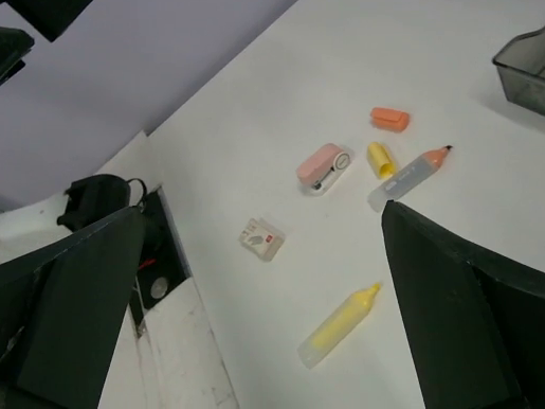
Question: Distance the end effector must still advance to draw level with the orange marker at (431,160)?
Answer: 19.8 cm

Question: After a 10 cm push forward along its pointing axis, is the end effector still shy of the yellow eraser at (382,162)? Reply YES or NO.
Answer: YES

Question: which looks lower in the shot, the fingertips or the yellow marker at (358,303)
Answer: the yellow marker at (358,303)

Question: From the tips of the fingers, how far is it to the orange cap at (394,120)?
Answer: 37.5 cm

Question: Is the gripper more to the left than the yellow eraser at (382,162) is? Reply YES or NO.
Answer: YES

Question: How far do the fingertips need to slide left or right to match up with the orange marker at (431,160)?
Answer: 16.8 cm to the right

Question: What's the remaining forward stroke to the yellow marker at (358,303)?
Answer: 6.8 cm

